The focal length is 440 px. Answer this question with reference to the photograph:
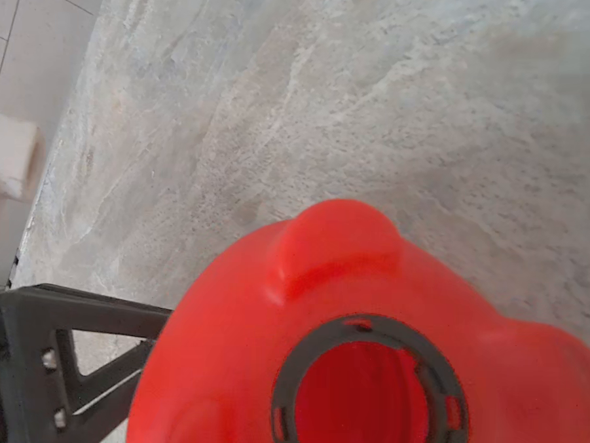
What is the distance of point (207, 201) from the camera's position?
0.270 meters

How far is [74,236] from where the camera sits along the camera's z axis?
0.359 m

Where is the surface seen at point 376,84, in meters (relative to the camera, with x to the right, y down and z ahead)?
(0.032, -0.056, 0.221)

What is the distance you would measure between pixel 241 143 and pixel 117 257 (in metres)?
0.134

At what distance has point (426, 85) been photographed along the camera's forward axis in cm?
20.9

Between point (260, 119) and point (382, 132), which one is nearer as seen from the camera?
point (382, 132)

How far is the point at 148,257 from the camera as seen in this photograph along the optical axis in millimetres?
295

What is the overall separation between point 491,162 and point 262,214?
0.103m

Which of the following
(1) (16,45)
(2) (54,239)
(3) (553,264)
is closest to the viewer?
(3) (553,264)

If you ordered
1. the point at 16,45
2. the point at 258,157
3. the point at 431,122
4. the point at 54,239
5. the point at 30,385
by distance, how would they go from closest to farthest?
1. the point at 30,385
2. the point at 431,122
3. the point at 258,157
4. the point at 54,239
5. the point at 16,45

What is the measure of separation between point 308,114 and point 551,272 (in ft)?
0.391

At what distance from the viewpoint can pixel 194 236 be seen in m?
0.271

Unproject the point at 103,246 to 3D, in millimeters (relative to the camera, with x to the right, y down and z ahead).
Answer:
(-154, 18, 330)

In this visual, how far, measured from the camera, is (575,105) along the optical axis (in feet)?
0.594

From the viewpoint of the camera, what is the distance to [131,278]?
0.986 ft

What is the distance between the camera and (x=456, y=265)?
18.9cm

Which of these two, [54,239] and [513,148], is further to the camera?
[54,239]

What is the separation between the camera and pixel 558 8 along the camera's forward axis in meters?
0.189

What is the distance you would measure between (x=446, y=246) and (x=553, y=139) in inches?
1.76

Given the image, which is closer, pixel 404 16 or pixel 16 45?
pixel 404 16

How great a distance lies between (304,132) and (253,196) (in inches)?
1.61

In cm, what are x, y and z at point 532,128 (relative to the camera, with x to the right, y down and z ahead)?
(7.6, -2.8, 18.6)

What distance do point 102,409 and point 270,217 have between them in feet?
0.409
